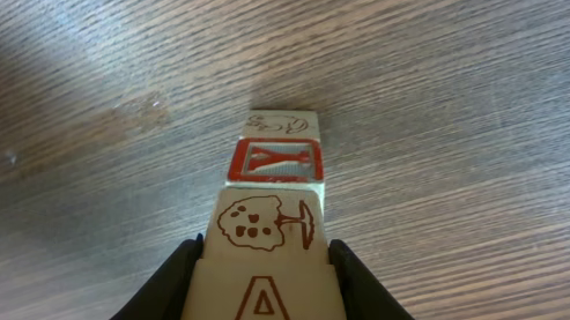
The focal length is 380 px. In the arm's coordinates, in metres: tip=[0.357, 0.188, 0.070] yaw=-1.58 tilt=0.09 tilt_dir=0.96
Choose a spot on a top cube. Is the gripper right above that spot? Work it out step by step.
Top cube: pixel (272, 123)
Spot straight below the gripper: (278, 131)
Error right in the picture ≈ -0.002 m
Error up in the picture ≈ 0.011 m
Picture right, in the arm's axes = (cos(yaw), sin(yaw)) = (cos(-1.58), sin(-1.58)) = (-0.009, -1.000)
Picture up, in the arm's axes = (-sin(yaw), cos(yaw)) = (1.000, -0.009)
Move = error right × picture right + error up × picture up = -0.002 × (-0.009, -1.000) + 0.011 × (1.000, -0.009) = (0.011, 0.002) m
New position = tip + move = (0.357, 0.188) + (0.011, 0.002) = (0.368, 0.190) m
Length of the move = √(0.011² + 0.002²) = 0.011 m
Lined up (within 0.02 m)? 0.011 < 0.02, so yes
